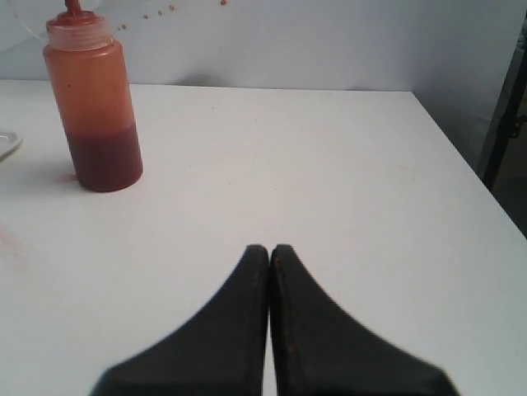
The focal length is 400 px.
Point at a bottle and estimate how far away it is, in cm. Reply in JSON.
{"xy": [93, 108], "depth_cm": 38.7}
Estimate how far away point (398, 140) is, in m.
0.564
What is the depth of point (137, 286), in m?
0.336
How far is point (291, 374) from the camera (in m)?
0.055
